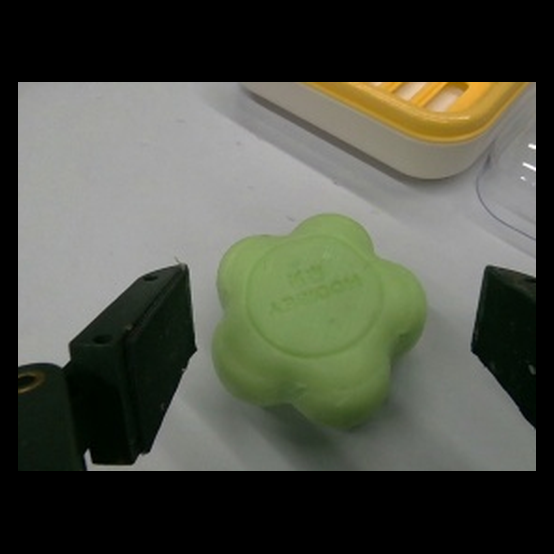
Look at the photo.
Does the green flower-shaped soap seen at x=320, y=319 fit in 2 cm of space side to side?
No

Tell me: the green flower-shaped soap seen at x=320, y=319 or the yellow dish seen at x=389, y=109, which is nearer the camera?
The green flower-shaped soap

